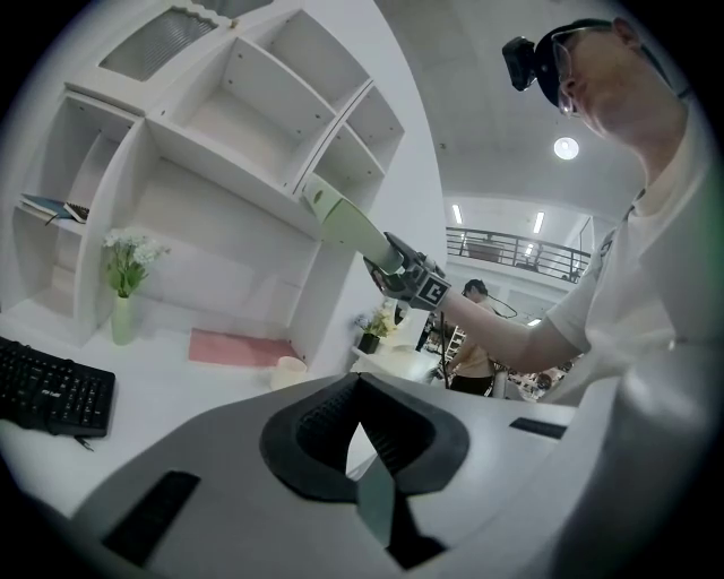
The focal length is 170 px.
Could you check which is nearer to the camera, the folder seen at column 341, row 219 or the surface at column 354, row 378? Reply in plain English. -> The surface at column 354, row 378, it seems.
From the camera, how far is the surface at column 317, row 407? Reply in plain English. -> Approximately 0.068 metres.
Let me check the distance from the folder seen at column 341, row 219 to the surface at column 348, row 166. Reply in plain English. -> approx 0.498 metres
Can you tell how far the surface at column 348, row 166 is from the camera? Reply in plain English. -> It's 0.604 metres away.
